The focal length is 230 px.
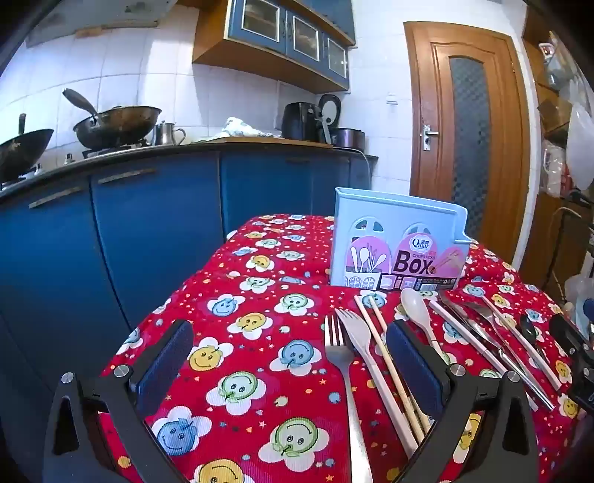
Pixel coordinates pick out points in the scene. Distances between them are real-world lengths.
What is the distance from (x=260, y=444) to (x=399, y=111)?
176.2cm

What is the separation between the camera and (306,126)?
113.7cm

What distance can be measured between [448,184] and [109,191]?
167.6 centimetres

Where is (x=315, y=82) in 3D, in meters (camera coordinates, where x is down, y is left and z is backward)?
(-1.189, -0.159, -1.253)

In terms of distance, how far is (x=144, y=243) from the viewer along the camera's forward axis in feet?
1.687

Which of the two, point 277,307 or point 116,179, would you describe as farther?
point 116,179

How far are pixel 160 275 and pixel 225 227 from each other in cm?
25.9

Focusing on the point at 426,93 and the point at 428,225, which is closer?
the point at 428,225

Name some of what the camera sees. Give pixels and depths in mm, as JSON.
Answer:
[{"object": "beige fork", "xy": [358, 331], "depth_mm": 187}, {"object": "beige spoon", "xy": [418, 308], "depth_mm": 203}, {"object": "light blue chopstick box", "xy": [399, 243], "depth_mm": 239}, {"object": "steel fork", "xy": [340, 357], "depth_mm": 171}, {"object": "red smiley tablecloth", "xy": [241, 372], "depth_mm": 156}]

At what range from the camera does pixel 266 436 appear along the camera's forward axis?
0.107 metres

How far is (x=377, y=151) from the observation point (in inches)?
57.40

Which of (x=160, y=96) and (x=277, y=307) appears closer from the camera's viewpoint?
(x=277, y=307)

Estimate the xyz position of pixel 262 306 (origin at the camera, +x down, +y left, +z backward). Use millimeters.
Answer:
(54, 30, -233)

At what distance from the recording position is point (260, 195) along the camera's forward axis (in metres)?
0.791

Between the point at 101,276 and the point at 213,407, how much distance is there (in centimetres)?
52.9

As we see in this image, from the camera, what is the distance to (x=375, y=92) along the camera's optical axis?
128.1 centimetres

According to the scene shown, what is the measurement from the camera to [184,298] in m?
0.235

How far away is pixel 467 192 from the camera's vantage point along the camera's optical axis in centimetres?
112.4
